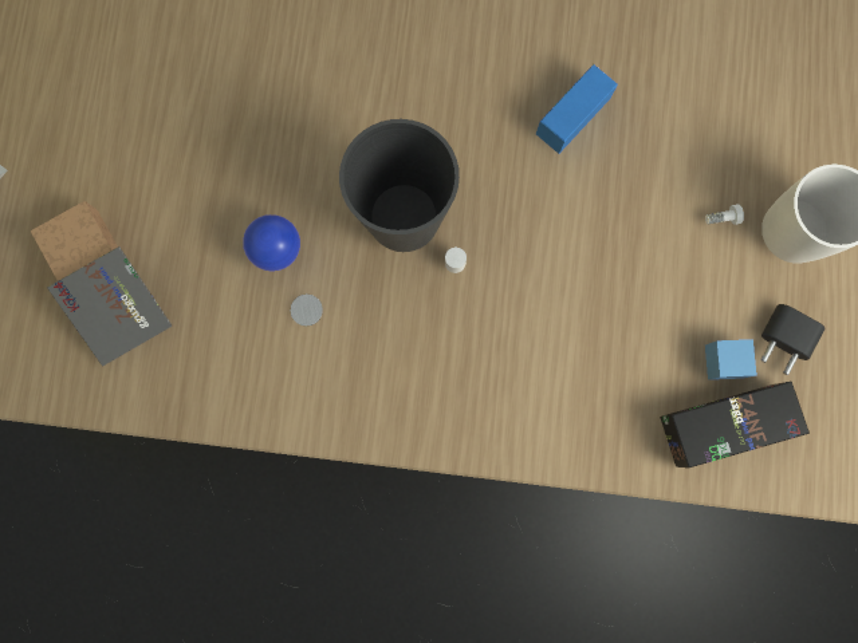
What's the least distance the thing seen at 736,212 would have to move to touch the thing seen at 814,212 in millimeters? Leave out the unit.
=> 17
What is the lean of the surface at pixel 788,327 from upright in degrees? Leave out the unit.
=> 89
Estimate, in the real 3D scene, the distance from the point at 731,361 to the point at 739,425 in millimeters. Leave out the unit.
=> 48
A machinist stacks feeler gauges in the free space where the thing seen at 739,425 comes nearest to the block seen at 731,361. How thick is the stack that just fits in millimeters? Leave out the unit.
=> 11
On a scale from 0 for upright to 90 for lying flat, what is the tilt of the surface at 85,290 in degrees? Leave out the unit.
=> 67
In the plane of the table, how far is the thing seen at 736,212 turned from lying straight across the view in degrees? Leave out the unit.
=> 10
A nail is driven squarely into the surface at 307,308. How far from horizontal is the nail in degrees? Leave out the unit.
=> 90
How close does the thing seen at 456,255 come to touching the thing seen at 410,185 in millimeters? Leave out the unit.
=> 16
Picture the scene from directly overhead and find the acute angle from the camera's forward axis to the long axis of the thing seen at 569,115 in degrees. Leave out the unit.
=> 43
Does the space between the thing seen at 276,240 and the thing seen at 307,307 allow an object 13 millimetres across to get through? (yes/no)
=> Yes
